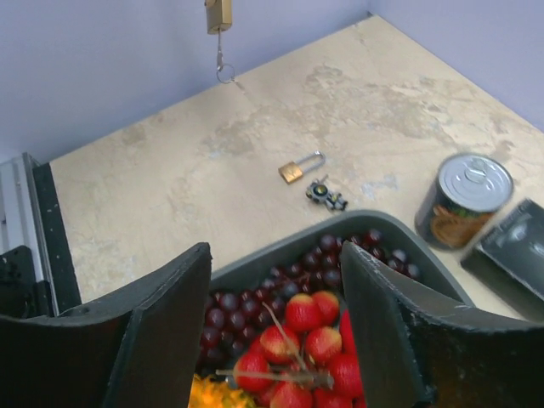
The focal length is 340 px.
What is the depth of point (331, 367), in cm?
29.7
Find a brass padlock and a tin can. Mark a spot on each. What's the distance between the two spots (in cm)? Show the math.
Brass padlock: at (291, 172), depth ≈ 50.1 cm
Tin can: at (471, 187), depth ≈ 34.8 cm
Gap in the image plane ≈ 18.5 cm
Depth gap = 50.1 - 34.8 = 15.3 cm
Straight-line distance = √(gap in the image plane² + depth gap²) = √(18.5² + 15.3²) = 24.0 cm
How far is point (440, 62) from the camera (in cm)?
60.4
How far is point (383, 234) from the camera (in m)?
0.396
